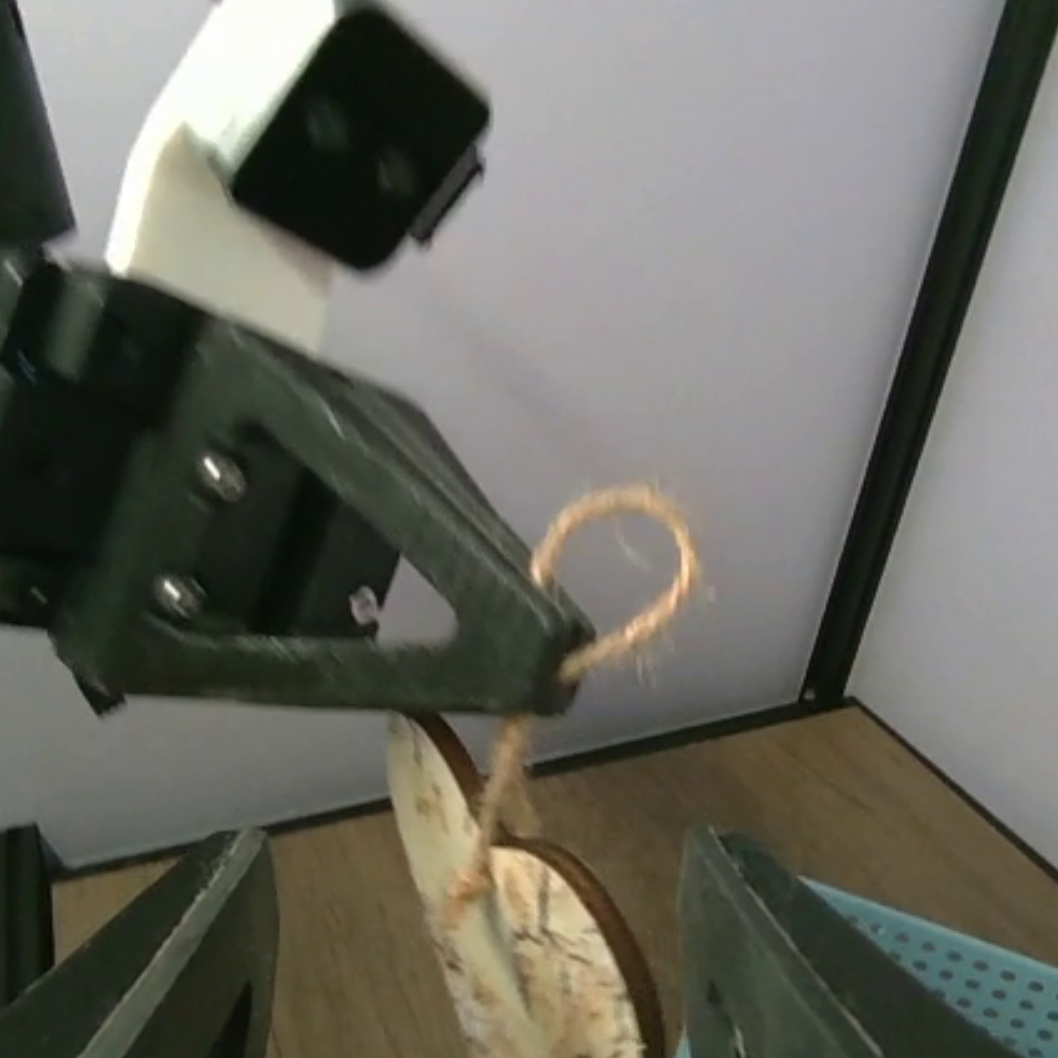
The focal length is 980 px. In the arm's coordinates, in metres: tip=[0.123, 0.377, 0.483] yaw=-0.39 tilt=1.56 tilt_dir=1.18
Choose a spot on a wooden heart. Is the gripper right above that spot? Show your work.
Wooden heart: at (552, 991)
Where the gripper would land: below the image
Gap right in the image ≈ 0.014 m
Gap up in the image ≈ 0.022 m
Image right, in the arm's axes = (cos(yaw), sin(yaw)) = (cos(-0.39), sin(-0.39)) = (0.925, -0.380)
Image up, in the arm's axes = (-sin(yaw), cos(yaw)) = (0.380, 0.925)
Move = gap right · image right + gap up · image up = 0.014 · (0.925, -0.380) + 0.022 · (0.380, 0.925) = (0.021, 0.015) m
New position = tip + move = (0.123, 0.377) + (0.021, 0.015) = (0.144, 0.392) m
Distance to move = √(0.021² + 0.015²) = 0.026 m
Lined up (within 0.02 m)? 0.026 ≥ 0.02, so no
